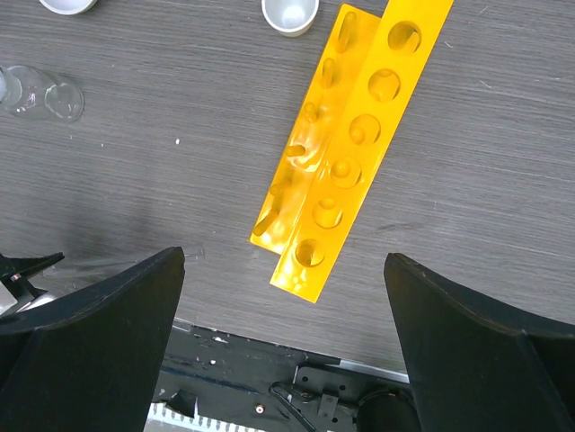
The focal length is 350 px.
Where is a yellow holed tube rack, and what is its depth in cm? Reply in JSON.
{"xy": [410, 26], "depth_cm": 22.7}
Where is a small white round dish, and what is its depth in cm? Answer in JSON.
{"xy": [290, 17], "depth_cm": 31.4}
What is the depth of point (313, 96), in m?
0.316
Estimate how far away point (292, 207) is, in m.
0.330
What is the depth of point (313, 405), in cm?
37.8
